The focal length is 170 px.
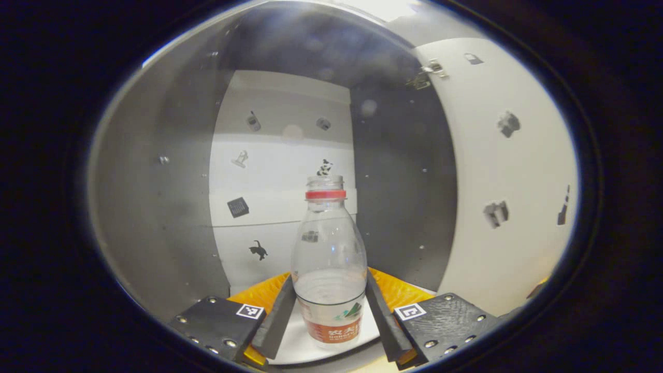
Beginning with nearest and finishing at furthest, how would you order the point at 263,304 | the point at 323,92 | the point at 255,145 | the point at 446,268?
the point at 263,304
the point at 446,268
the point at 255,145
the point at 323,92

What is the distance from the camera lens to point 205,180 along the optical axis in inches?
9.60

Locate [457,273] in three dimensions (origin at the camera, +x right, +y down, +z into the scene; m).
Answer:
(0.218, 0.163, 0.186)

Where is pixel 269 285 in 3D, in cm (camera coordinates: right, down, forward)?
(-4.9, 8.7, 10.6)

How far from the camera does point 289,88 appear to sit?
0.361 meters

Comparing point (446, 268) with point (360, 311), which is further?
point (446, 268)

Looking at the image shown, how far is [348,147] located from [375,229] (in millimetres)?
260

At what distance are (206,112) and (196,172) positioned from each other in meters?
0.115

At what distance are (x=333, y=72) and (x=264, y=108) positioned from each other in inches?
8.73

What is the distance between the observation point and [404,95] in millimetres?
281

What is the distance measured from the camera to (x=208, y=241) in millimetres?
223

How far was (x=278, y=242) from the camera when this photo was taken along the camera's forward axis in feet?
1.119

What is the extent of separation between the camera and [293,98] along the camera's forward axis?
0.368 metres

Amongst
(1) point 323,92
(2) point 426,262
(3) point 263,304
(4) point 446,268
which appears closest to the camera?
(3) point 263,304

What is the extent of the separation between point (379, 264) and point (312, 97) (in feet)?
1.782

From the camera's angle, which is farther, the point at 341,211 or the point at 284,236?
the point at 284,236

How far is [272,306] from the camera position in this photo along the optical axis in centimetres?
7.6

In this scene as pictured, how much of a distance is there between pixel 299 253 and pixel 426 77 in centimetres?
38.8

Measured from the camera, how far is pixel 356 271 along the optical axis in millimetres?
100

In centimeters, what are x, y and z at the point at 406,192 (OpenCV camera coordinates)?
(15.2, 0.5, 31.0)

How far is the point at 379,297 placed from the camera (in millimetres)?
85

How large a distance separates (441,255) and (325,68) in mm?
556

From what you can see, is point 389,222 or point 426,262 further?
point 389,222
